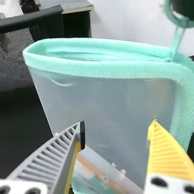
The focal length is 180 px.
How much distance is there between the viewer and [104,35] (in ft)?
6.648

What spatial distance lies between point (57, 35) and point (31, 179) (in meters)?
0.547

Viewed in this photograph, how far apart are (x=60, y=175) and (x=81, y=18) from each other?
2.025 m

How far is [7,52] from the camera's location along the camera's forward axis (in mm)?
537

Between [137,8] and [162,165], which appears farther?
[137,8]

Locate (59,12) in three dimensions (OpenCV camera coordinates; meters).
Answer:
(-0.103, -0.233, 0.504)

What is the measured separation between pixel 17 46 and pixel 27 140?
314mm

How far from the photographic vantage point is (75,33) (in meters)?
1.998

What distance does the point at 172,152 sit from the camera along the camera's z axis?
0.305 ft

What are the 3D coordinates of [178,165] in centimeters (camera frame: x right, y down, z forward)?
(3.7, 3.1, 8.6)

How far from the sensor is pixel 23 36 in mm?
514

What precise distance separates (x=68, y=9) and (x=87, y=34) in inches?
17.02

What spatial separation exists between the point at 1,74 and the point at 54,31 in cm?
21.9

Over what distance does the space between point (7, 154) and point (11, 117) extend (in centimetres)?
9.7

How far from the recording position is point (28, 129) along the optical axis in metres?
0.368

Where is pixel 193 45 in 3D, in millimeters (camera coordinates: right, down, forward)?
(536, -286, 1032)

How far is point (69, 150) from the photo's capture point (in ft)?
0.327

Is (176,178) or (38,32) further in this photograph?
(38,32)

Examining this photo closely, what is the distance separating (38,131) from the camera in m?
0.361

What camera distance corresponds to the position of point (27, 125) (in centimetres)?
37.5

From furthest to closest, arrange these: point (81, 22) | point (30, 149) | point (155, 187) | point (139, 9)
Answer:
point (81, 22) → point (139, 9) → point (30, 149) → point (155, 187)

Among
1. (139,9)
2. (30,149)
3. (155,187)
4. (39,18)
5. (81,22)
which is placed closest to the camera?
(155,187)

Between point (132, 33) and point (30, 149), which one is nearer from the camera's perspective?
point (30, 149)
